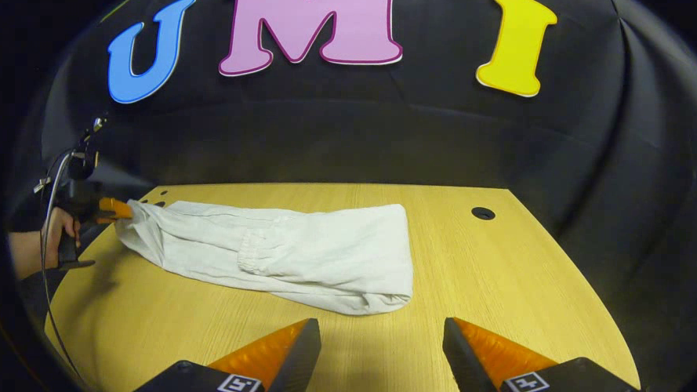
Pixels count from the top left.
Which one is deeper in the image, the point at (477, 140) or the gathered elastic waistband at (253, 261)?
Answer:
the point at (477, 140)
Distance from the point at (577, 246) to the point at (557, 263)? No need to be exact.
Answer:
~34 cm
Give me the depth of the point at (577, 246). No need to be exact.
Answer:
~51 cm
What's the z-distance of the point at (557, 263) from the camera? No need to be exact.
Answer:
~34 cm
